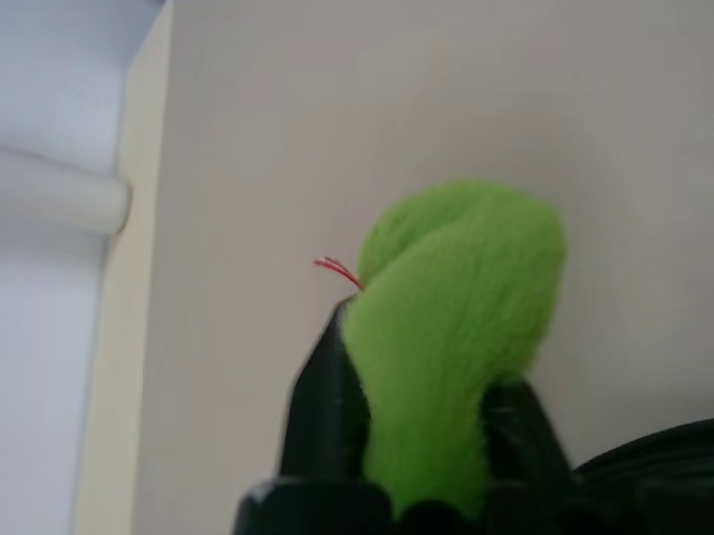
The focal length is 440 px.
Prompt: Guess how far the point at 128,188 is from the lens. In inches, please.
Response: 23.3 inches

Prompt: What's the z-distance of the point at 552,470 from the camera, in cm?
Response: 6.7 centimetres

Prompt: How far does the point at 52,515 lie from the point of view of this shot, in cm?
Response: 52.5 centimetres

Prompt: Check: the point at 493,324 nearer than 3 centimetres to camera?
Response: no

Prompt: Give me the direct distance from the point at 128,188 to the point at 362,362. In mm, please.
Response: 626 millimetres

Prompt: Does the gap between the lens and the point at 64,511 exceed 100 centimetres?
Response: no

